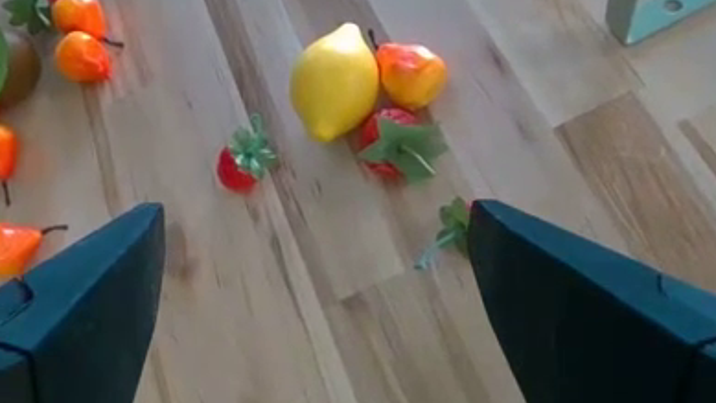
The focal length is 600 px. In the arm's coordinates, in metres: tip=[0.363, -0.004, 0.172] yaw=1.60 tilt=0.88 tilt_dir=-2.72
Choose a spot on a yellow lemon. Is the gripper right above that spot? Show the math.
Yellow lemon: pixel (335, 72)
Going straight down, the gripper lands at: (468, 318)
Error right in the image ≈ -0.042 m
Error up in the image ≈ 0.108 m
Image right, in the arm's axes = (cos(yaw), sin(yaw)) = (cos(1.60), sin(1.60)) = (-0.029, 1.000)
Image up, in the arm's axes = (-sin(yaw), cos(yaw)) = (-1.000, -0.029)
Move = error right × image right + error up × image up = -0.042 × (-0.029, 1.000) + 0.108 × (-1.000, -0.029) = (-0.107, -0.045) m
Goal = tip + move = (0.363, -0.004) + (-0.107, -0.045) = (0.256, -0.049) m
Length of the move = √((-0.107)² + (-0.045)²) = 0.116 m
Lined up (within 0.02 m)? 0.116 ≥ 0.02, so no
